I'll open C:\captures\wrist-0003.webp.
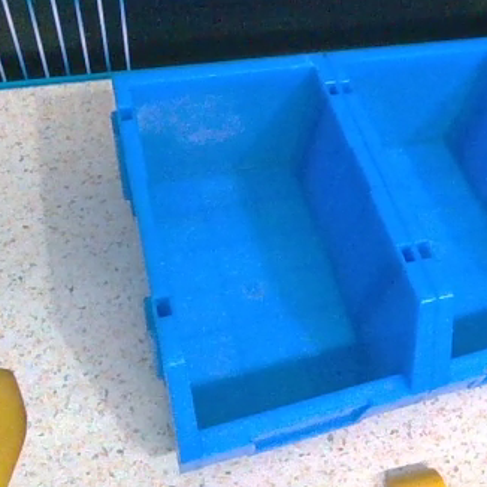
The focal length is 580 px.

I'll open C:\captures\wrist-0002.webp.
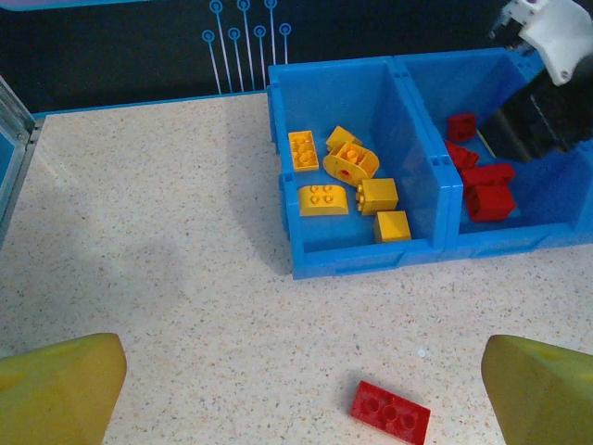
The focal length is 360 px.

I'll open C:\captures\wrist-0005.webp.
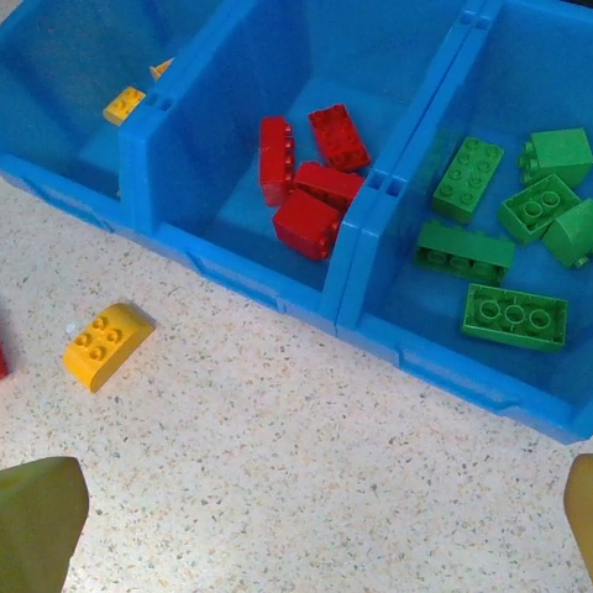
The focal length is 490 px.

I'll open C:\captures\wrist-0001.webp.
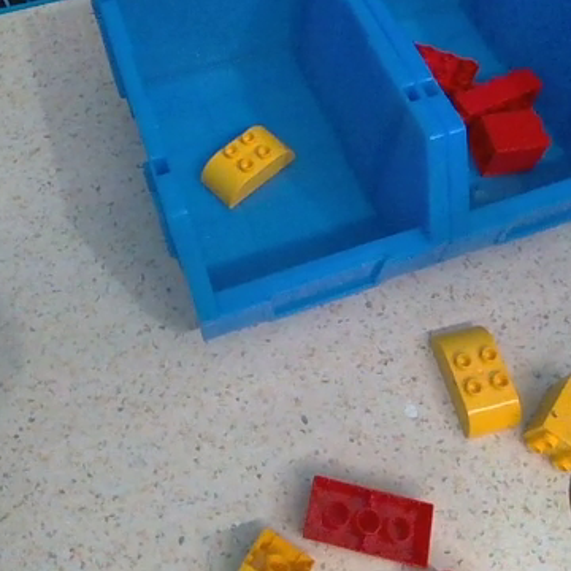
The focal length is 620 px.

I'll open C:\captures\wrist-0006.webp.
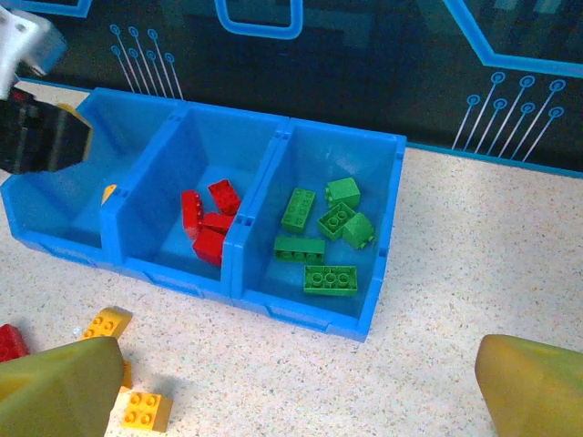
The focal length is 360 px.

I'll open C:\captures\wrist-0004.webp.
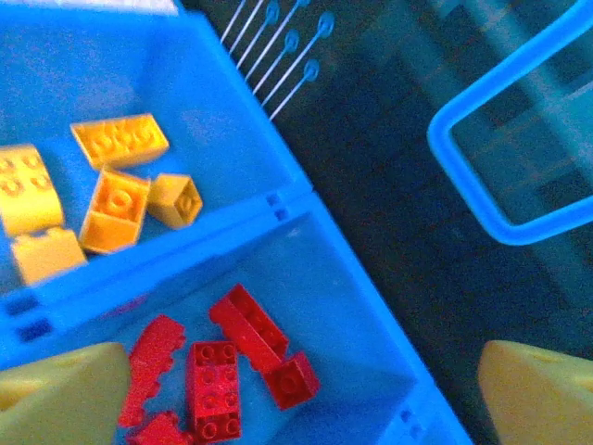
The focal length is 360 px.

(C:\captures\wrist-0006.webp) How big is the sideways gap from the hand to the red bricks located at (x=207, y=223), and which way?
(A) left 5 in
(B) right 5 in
A
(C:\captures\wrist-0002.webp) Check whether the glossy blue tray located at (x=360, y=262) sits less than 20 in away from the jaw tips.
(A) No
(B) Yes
B
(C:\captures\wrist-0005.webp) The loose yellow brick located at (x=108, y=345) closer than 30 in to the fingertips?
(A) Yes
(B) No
A
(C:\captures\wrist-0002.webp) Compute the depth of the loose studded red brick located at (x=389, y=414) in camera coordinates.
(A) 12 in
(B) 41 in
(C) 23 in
A
